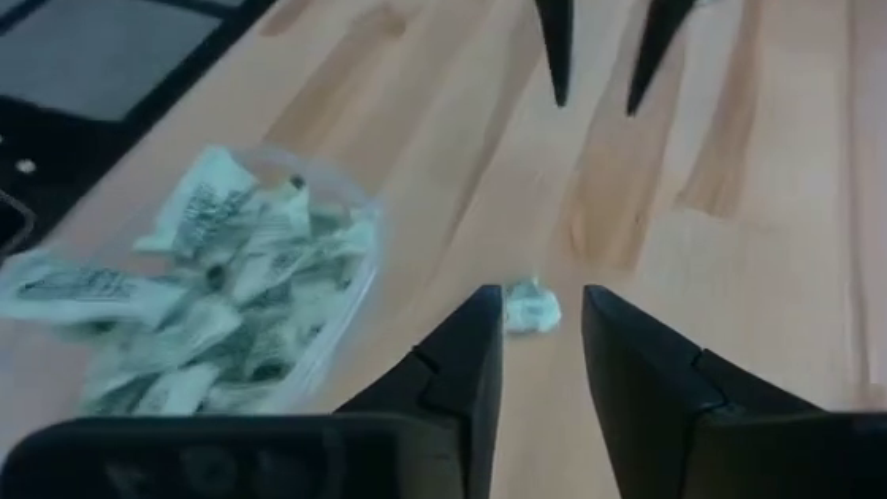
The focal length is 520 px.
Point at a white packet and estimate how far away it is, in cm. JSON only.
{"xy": [65, 293], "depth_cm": 17.2}
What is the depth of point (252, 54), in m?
0.321
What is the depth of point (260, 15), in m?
0.342
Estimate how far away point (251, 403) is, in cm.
17.5
